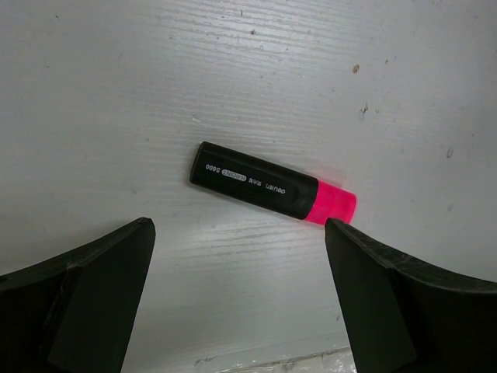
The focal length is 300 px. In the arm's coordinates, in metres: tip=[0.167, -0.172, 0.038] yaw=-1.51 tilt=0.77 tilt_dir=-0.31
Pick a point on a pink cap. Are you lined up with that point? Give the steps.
Pink cap: at (332, 203)
Going straight down, the gripper lands at: (222, 208)
Error right in the picture ≈ 0.066 m
Error up in the picture ≈ 0.001 m
Picture right, in the arm's axes = (cos(yaw), sin(yaw)) = (cos(-1.51), sin(-1.51)) = (0.061, -0.998)
Picture up, in the arm's axes = (-sin(yaw), cos(yaw)) = (0.998, 0.061)
Move = error right × picture right + error up × picture up = 0.066 × (0.061, -0.998) + 0.001 × (0.998, 0.061) = (0.005, -0.066) m
New position = tip + move = (0.167, -0.172) + (0.005, -0.066) = (0.172, -0.238) m
Distance to move = √(0.005² + (-0.066)²) = 0.066 m
Lined up (within 0.02 m)? 0.066 ≥ 0.02, so no
